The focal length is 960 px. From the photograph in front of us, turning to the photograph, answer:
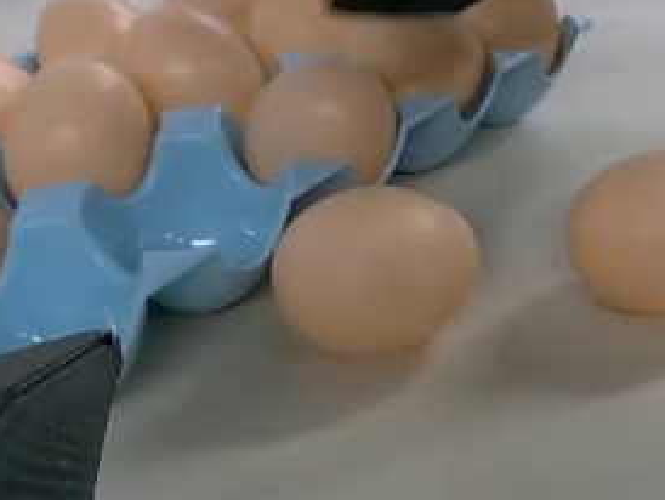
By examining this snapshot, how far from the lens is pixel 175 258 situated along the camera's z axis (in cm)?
21.2

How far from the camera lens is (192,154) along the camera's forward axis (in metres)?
0.254

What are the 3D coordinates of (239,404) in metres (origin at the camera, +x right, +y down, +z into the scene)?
(-0.022, 0.036, 0.220)

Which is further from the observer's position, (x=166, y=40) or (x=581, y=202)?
(x=166, y=40)

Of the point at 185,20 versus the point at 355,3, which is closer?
the point at 355,3

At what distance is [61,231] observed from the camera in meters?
0.227

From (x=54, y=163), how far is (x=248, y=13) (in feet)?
0.336

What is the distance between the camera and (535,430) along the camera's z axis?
20.3 centimetres

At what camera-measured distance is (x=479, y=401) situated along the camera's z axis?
0.699ft

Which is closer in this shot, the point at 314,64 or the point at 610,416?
the point at 610,416

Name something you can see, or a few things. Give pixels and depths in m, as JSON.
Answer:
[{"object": "loose eggs", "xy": [372, 270], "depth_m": 0.211}]

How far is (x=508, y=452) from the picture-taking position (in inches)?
7.81

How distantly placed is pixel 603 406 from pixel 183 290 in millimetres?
100

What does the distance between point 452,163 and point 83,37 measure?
12.3 cm

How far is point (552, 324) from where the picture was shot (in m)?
0.234

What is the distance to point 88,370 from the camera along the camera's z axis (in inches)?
3.63

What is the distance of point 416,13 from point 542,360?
8.7 cm

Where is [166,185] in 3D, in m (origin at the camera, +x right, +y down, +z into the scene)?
(-0.044, -0.017, 0.252)
